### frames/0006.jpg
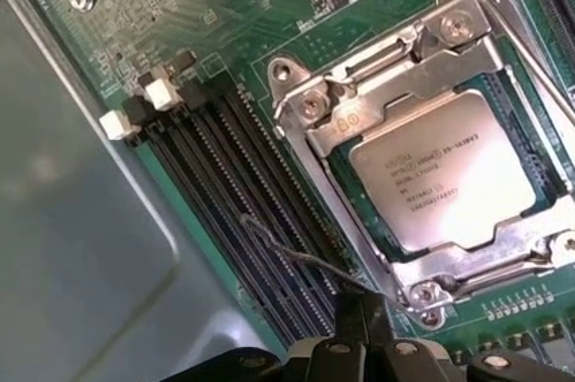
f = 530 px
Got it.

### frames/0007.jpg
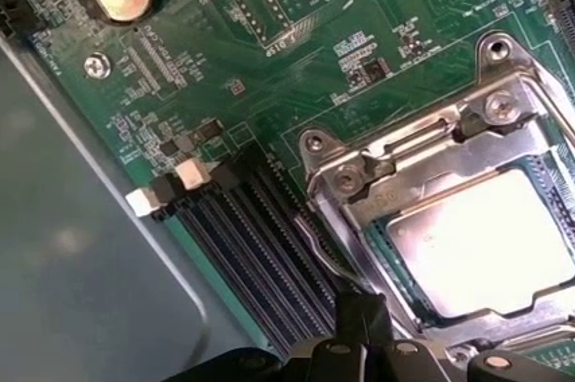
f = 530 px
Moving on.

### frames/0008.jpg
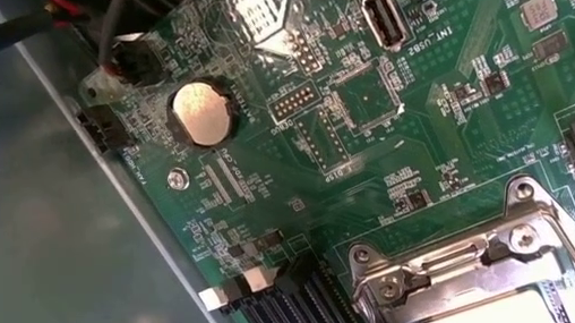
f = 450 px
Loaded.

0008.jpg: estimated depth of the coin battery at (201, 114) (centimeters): 14.1
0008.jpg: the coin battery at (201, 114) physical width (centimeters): 2.1
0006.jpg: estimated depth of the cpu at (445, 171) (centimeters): 15.0
